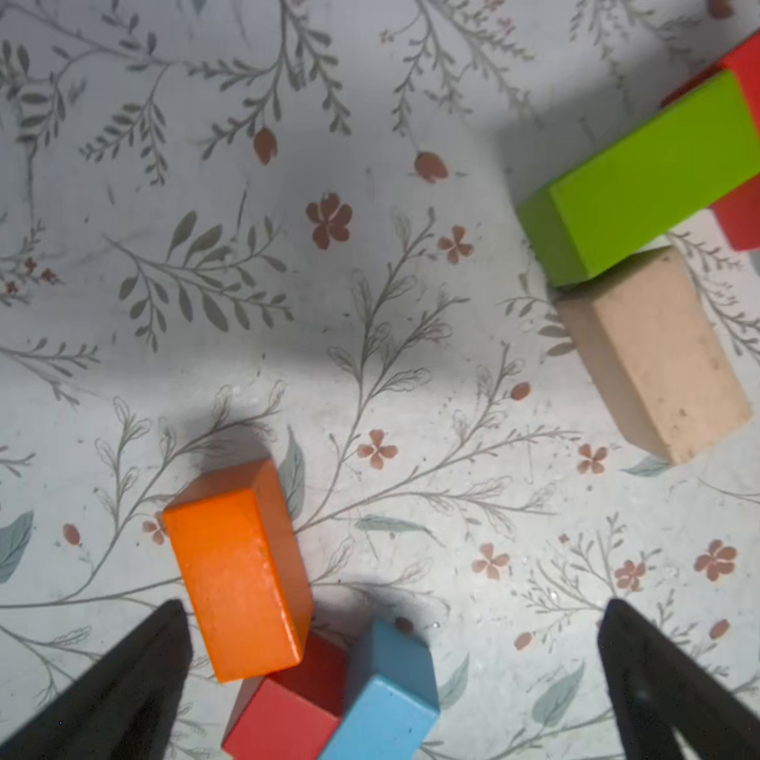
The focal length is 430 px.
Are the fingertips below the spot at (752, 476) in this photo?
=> yes
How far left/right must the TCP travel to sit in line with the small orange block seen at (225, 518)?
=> 5.2 centimeters left
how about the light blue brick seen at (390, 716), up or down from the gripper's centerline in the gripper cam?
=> down
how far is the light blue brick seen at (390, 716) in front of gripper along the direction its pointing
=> 1.9 centimeters
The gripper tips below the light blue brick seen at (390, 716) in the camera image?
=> no
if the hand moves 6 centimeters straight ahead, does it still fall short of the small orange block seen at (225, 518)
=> no
